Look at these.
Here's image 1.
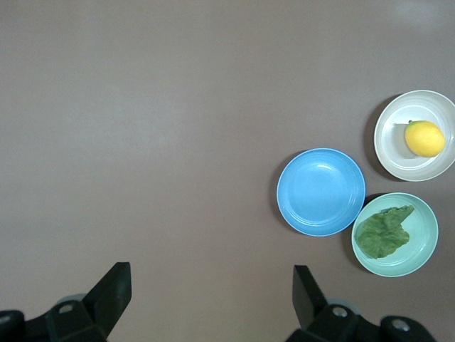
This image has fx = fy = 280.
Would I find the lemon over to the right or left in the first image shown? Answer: right
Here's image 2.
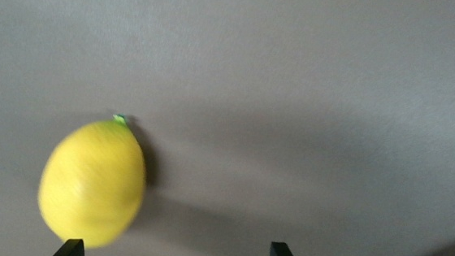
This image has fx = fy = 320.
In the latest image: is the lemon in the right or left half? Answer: left
